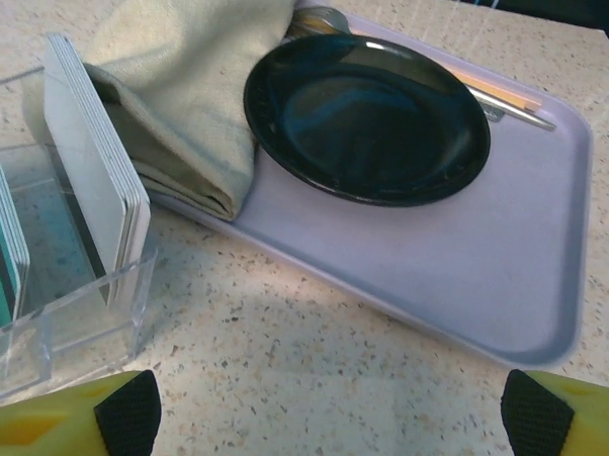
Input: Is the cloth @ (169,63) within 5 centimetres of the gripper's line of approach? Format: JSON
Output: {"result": false}
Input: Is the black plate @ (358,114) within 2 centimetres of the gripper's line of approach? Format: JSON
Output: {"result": false}
